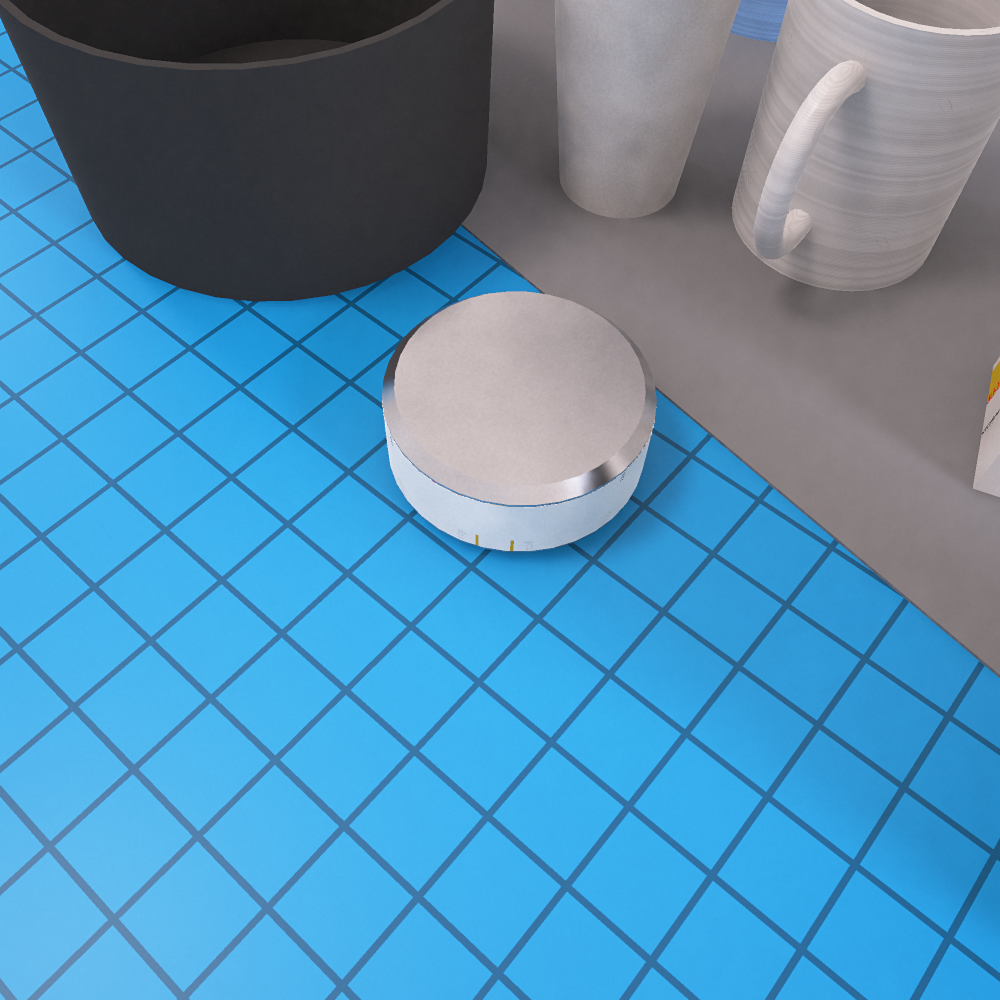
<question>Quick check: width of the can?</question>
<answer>8 centimeters.</answer>
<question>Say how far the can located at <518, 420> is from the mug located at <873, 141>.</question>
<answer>15 centimeters.</answer>
